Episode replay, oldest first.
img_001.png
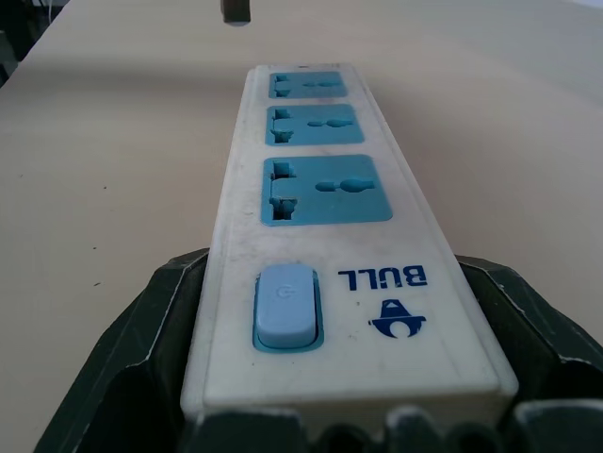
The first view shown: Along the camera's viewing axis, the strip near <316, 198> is 9.6 cm out.
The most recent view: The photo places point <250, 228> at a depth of 8.7 cm.
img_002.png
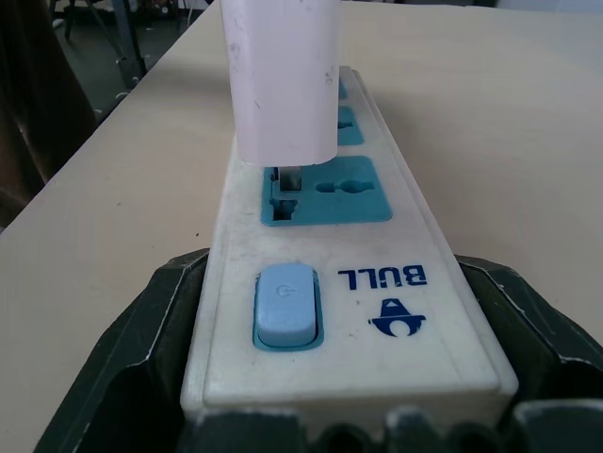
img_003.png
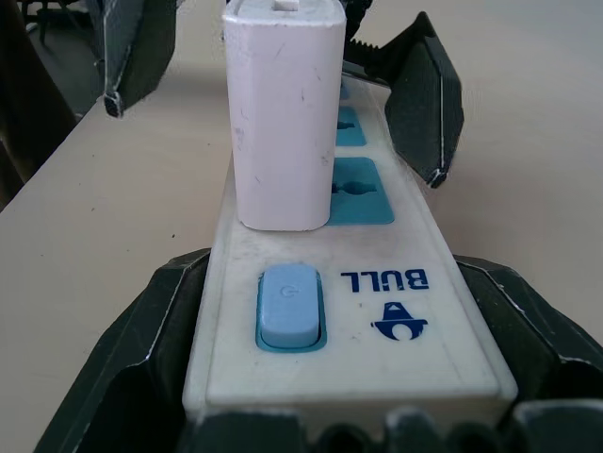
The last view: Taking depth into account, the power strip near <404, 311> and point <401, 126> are 6.5 cm apart.
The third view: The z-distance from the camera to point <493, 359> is 6.3 cm.
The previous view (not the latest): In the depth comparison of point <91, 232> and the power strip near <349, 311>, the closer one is the power strip near <349, 311>.
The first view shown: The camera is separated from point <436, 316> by 6.8 cm.
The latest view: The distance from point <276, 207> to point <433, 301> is 3.7 cm.
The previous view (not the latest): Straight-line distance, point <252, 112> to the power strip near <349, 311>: 4.1 cm.
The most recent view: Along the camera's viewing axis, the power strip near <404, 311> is 7.0 cm out.
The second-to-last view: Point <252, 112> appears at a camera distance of 7.0 cm.
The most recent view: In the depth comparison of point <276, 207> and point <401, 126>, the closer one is point <276, 207>.
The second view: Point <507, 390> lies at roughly 5.9 cm from the camera.
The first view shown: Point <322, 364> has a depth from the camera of 6.3 cm.
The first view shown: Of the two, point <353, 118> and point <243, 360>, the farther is point <353, 118>.
